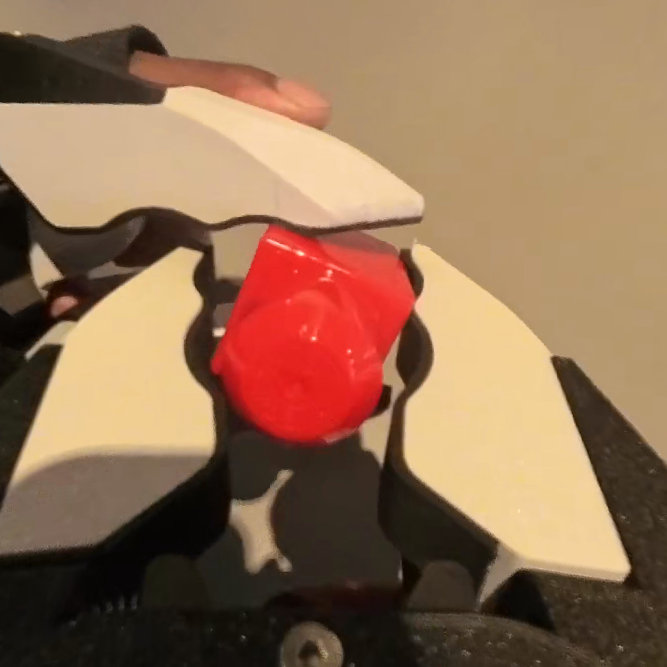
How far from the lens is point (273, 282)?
0.10 metres

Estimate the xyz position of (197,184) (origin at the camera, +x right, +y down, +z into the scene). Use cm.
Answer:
(-2.8, -3.1, 10.5)

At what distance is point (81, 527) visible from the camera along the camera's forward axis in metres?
0.06

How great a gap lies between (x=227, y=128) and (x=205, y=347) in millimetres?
43

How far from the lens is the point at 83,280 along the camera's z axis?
0.15m

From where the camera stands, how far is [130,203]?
0.359 feet

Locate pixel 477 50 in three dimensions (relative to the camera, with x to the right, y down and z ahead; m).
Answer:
(0.090, -0.182, 0.328)

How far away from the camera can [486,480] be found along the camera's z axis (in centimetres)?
7.2

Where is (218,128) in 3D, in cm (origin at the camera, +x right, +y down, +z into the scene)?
(-2.3, -4.0, 9.9)

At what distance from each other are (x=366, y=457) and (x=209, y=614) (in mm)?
173

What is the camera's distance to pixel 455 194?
0.28 m

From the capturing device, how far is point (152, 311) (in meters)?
0.10

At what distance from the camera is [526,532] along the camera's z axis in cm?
6.7

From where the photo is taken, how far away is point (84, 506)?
0.216 feet
